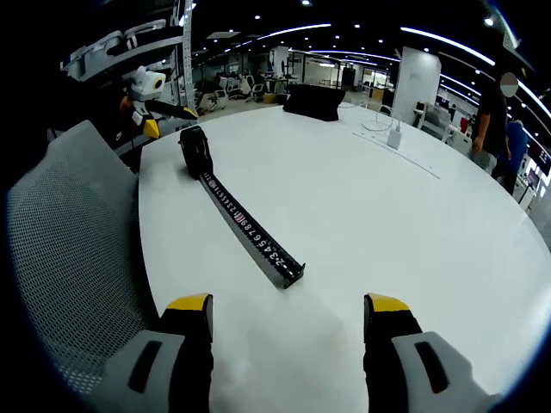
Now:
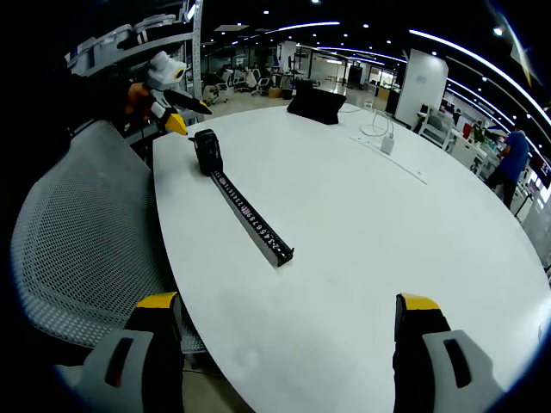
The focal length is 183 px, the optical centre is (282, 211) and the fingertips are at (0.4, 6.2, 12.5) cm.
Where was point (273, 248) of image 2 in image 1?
[277, 264]
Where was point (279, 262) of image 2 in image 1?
[286, 283]
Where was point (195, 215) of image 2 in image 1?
[179, 224]
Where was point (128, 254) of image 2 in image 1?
[109, 273]
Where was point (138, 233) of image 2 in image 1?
[120, 249]
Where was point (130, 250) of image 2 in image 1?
[111, 269]
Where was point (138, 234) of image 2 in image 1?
[120, 250]
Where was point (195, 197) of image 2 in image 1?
[182, 203]
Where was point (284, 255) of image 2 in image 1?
[292, 273]
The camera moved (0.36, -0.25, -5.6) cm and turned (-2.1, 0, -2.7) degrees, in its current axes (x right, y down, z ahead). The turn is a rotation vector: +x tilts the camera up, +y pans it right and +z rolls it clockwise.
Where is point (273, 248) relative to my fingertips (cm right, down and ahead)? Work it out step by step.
In image 1: (277, 264)
Lens distortion: small
Without the rotation = (277, 264) rotated by (2.1, 0, 2.7) degrees = (275, 257)
Disparity in y = 257 − 248 = 9 px, too small to triangulate
Depth by eye ≈ 22.8 cm
Right of the camera = (x − centre x) × depth ÷ focal length = (273 − 282) × 22.8 ÷ 183 = -1.1 cm
Down from the camera = (y − centre y) × depth ÷ focal length = (248 − 211) × 22.8 ÷ 183 = 4.6 cm
From the fingertips = (right, down, depth) − fingertips = (-1.1, 4.6, 22.8) − (0.4, 6.2, 12.5) = (-1.5, -1.6, 10.3) cm
Between the fingers? no
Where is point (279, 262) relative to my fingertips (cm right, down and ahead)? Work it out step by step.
In image 1: (286, 283)
Lens distortion: too large to triangulate
Depth by eye ≈ 22.0 cm
Right of the camera ≈ -0.3 cm
Down from the camera ≈ 6.3 cm
From the fingertips = (right, down, depth) − fingertips = (-0.3, 6.3, 22.0) − (0.4, 6.2, 12.5) = (-0.7, 0.1, 9.5) cm
Between the fingers? no
